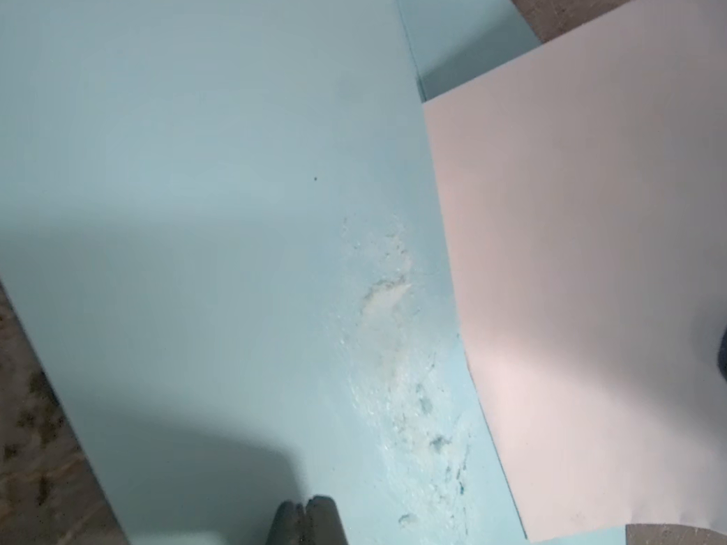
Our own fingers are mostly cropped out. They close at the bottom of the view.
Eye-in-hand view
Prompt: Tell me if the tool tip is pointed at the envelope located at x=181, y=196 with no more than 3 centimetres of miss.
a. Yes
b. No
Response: b

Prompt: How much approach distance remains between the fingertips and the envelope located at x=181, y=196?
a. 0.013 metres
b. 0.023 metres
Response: b

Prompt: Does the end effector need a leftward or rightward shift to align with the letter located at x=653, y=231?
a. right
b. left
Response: a

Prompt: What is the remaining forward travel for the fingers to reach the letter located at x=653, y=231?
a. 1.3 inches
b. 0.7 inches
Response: a

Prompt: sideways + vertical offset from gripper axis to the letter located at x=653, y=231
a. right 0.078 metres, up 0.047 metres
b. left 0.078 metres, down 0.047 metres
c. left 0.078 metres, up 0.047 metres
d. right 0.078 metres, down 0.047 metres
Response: a

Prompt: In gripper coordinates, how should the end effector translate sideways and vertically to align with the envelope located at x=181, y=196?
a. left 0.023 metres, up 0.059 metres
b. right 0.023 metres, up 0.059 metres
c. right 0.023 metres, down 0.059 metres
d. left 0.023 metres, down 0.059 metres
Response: a

